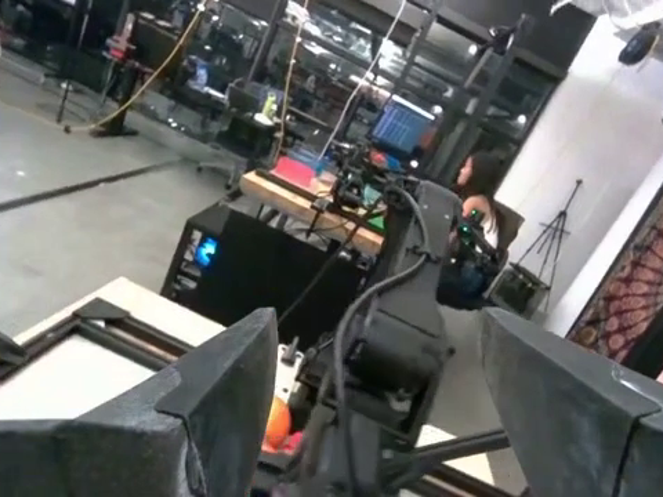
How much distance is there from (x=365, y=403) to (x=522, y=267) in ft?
16.356

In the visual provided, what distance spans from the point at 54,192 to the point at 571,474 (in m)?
3.379

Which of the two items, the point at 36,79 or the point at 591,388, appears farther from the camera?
the point at 36,79

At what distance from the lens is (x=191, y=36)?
4216mm

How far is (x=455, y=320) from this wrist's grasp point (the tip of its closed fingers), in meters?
4.146

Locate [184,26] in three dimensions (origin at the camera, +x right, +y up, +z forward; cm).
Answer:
(-135.6, 204.6, 413.9)

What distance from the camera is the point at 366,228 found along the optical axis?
79.84 inches

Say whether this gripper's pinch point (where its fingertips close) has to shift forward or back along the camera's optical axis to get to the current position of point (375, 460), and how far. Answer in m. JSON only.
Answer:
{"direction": "forward", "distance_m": 0.189}

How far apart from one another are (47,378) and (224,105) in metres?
4.105

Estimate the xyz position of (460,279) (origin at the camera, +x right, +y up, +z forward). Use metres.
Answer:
(0.635, -0.153, 2.190)

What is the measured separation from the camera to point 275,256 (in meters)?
1.948

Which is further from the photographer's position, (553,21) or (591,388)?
(553,21)

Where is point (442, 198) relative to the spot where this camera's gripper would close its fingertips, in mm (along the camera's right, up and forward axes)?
(104, 72, 353)

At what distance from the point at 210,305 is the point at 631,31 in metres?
4.775

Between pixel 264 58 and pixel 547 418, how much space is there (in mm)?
4781

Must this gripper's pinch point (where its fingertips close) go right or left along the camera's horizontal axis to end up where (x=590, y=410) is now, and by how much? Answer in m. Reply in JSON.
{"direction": "right", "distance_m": 0.027}

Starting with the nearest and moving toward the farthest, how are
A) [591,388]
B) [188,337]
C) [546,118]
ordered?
[591,388], [188,337], [546,118]

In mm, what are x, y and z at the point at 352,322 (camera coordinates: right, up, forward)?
(17, -58, 351)

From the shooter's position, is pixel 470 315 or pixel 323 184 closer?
pixel 323 184

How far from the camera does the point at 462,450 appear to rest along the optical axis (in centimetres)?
62.7

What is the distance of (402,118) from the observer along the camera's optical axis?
338.6 cm

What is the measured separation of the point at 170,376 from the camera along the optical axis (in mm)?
70

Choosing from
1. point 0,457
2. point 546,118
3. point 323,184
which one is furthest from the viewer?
point 546,118

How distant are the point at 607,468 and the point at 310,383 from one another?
2.017 ft

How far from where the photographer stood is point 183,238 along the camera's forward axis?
2201 mm

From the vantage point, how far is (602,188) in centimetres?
463.2

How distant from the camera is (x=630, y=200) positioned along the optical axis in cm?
452.2
